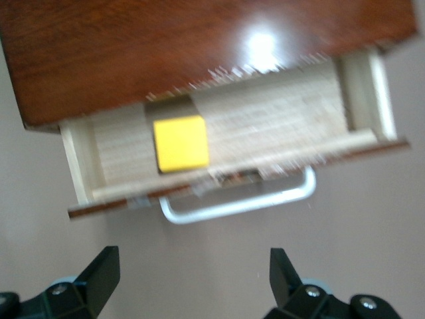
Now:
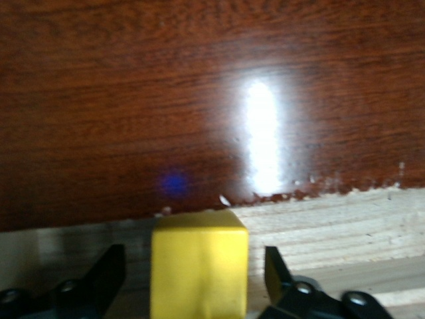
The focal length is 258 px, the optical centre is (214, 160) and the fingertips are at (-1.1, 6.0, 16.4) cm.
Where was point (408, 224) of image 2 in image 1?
[322, 119]
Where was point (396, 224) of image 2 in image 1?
[312, 118]
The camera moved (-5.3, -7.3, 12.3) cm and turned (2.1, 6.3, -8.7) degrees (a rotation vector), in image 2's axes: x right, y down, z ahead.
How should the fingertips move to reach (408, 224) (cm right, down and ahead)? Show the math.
In image 1: (322, 119)
Lens distortion: small
Corrected for the turn = (322, 119) rotated by (-2.1, -6.3, 8.7) degrees = (294, 144)
Shift in x = 294 - 408 = -114 px
Pixels from centre = 294 - 214 = 80 px
Depth = (focal length × move right - pixels from centre × move ahead) / shift = (258 × (-5.3) - 80 × 12.3) / (-114) = (-1367.4 - 984) / (-114) = -2351.4 / (-114) = 20.6 cm
Right of the camera ≈ 15.8 cm
Down from the camera ≈ 5.2 cm
Offset = (right, down, depth) - fingertips = (15.8, 5.2, 20.6) - (-1.1, 6.0, 16.4) = (16.9, -0.8, 4.2) cm
Between the fingers? no
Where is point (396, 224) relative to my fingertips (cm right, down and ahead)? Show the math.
In image 1: (312, 118)
Lens distortion: small
Corrected for the turn = (312, 118) rotated by (-2.1, -6.3, 8.7) degrees = (285, 142)
Shift in x = 285 - 396 = -111 px
Pixels from centre = 285 - 214 = 71 px
Depth = (focal length × move right - pixels from centre × move ahead) / shift = (258 × (-5.3) - 71 × 12.3) / (-111) = (-1367.4 - 873.3) / (-111) = -2240.7 / (-111) = 20.2 cm
Right of the camera ≈ 14.5 cm
Down from the camera ≈ 5.1 cm
Offset = (right, down, depth) - fingertips = (14.5, 5.1, 20.2) - (-1.1, 6.0, 16.4) = (15.6, -0.9, 3.8) cm
Between the fingers? no
